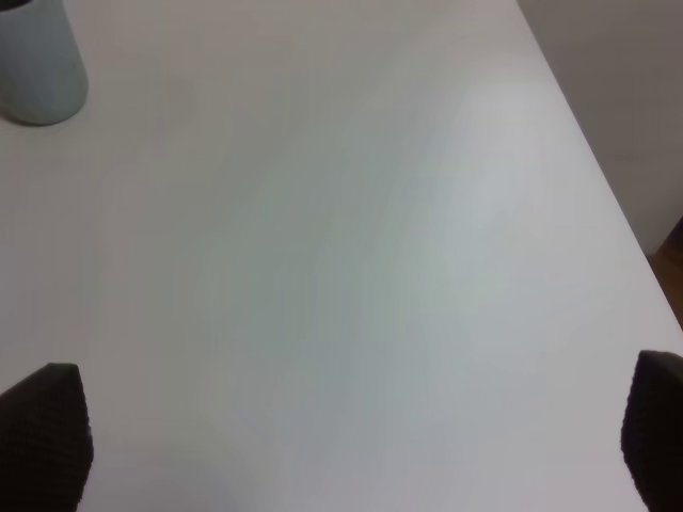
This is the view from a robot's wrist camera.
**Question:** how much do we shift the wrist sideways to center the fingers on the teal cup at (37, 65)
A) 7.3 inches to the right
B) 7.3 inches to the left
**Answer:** B

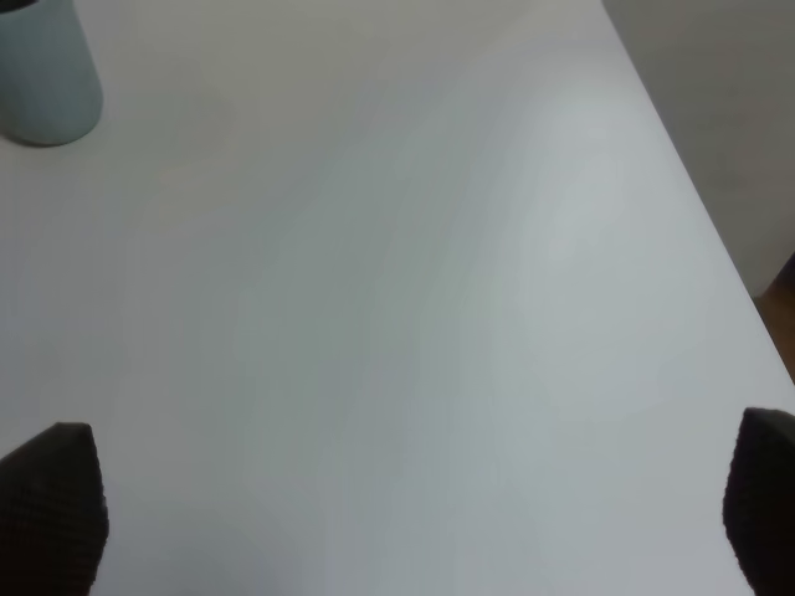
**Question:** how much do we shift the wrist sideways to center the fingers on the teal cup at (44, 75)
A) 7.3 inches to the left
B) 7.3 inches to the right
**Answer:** A

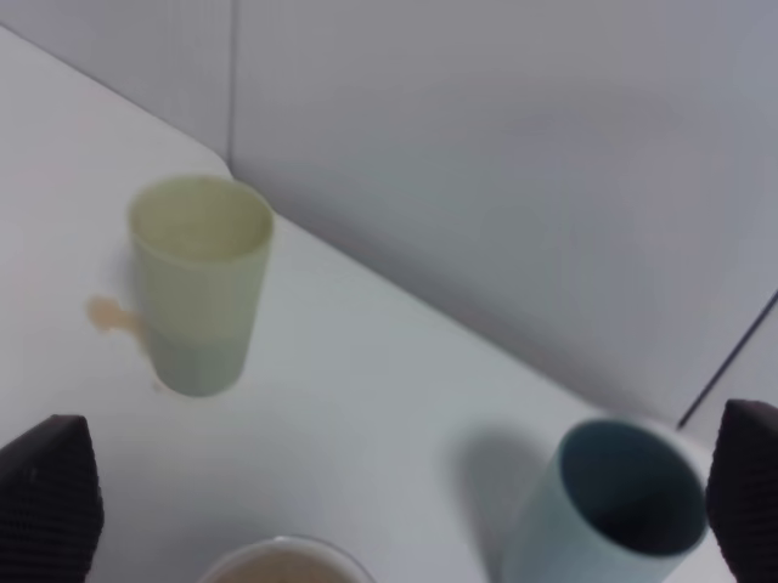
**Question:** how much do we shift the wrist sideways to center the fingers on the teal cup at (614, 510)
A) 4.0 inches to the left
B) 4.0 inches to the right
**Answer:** B

